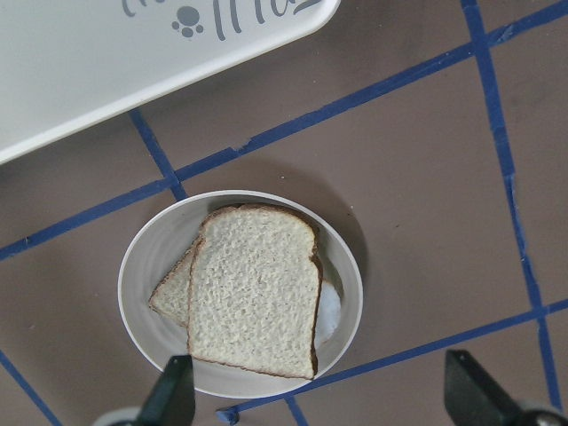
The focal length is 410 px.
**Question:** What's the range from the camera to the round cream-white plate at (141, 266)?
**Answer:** About 13.2 in.

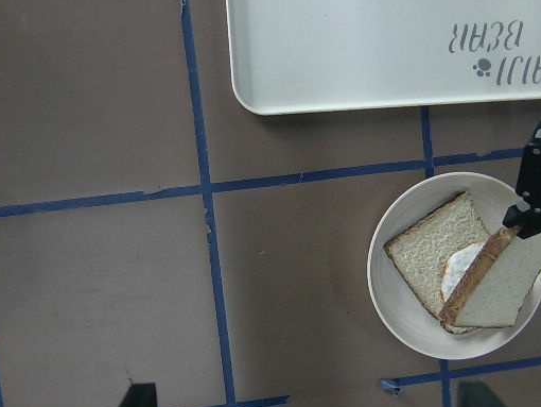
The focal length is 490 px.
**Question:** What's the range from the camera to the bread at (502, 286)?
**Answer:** About 18.9 in.

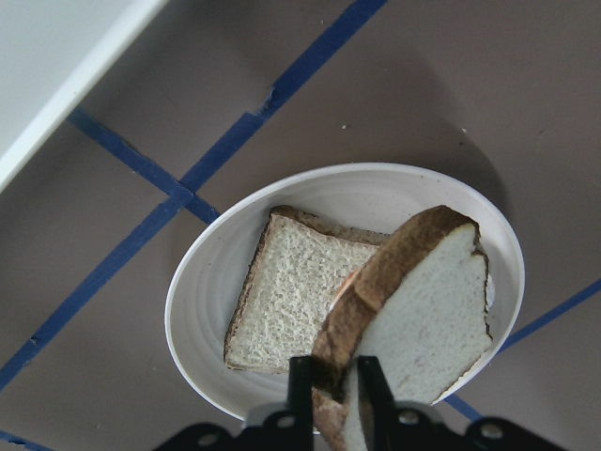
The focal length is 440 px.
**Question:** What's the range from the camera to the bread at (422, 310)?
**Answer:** About 6.6 in.

